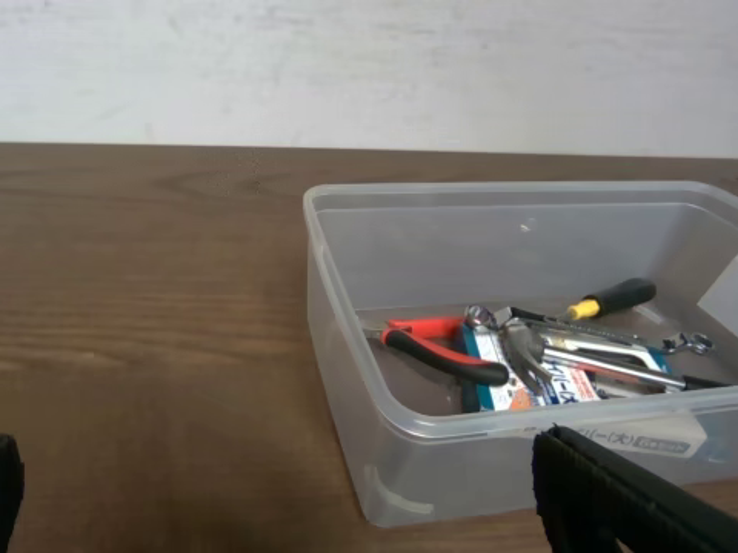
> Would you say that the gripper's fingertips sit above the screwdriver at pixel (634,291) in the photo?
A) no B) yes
A
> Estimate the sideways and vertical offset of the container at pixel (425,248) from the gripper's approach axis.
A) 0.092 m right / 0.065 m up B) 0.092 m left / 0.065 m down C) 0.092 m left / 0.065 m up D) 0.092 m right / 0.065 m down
D
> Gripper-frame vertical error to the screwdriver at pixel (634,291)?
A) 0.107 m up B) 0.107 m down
B
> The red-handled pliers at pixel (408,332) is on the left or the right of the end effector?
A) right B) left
A
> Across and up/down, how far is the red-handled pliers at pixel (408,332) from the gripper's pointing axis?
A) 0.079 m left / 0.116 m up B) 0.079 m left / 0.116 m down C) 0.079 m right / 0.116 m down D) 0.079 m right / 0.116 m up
C
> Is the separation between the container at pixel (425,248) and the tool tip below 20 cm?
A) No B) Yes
A
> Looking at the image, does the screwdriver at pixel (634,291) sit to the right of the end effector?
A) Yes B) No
A
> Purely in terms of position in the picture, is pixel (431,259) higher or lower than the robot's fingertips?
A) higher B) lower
A
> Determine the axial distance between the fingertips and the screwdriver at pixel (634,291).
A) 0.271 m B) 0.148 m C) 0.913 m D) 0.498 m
A
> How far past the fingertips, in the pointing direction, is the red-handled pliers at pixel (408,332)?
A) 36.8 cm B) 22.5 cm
B
